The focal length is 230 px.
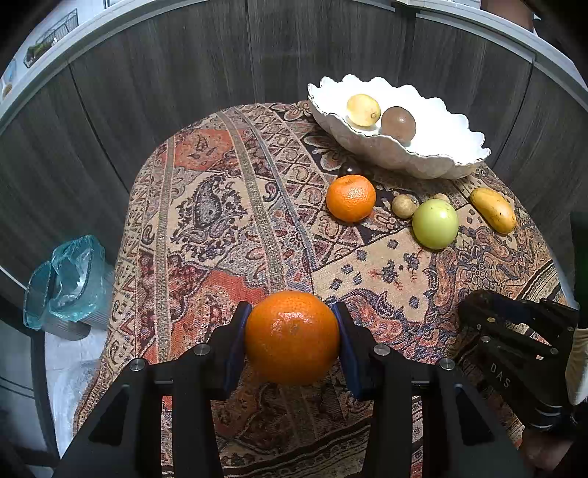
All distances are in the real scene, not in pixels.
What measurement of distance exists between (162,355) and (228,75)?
20.67 inches

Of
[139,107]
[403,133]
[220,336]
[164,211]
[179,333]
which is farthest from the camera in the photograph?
[139,107]

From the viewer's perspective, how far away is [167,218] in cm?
21.6

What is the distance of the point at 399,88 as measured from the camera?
31.7cm

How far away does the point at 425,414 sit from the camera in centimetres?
5.3

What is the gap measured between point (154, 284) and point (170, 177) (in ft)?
0.512

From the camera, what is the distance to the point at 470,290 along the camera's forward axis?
0.166 meters

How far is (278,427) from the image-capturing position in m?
0.116

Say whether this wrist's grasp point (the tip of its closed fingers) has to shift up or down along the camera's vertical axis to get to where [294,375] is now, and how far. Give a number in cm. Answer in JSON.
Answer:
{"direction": "down", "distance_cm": 1.8}

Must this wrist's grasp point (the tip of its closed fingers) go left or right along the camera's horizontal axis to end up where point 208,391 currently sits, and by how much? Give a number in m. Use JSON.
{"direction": "left", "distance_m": 0.027}

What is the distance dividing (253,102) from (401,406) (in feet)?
1.917

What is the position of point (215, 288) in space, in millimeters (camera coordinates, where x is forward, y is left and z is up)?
(173, 61, -31)

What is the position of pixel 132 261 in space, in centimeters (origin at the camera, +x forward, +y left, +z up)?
(18.8, 16.2, -1.2)

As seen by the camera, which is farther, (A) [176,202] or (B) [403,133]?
(B) [403,133]

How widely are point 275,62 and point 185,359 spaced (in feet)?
1.854

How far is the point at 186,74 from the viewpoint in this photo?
1.097ft

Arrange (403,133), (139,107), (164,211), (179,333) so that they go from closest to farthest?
(179,333)
(164,211)
(403,133)
(139,107)

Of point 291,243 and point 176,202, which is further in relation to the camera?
point 176,202

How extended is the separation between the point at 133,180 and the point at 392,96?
0.644 meters

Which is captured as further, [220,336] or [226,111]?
[226,111]

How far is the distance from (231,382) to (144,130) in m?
0.563

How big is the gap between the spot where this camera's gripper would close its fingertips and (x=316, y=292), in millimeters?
46

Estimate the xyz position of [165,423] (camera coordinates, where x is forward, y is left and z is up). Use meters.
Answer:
(0.110, 0.093, -0.129)

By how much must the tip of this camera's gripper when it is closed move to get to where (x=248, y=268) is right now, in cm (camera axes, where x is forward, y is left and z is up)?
(5.3, 3.5, 1.9)

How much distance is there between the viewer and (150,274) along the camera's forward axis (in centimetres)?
18.0

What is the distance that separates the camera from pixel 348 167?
0.760 feet

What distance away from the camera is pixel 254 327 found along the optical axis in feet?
0.303
